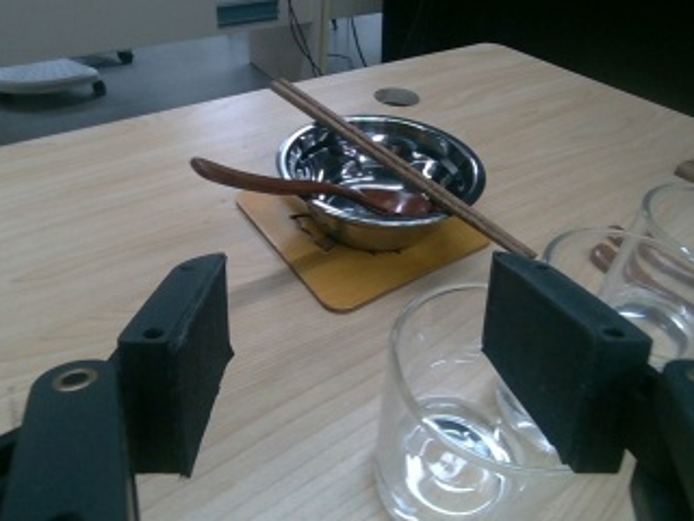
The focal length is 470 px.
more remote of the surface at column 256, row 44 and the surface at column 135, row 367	the surface at column 256, row 44
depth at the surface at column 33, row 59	1200 mm
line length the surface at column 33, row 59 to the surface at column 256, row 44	987 mm
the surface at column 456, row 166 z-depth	331 mm
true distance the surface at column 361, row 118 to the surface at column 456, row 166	82 mm
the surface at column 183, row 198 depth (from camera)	347 mm
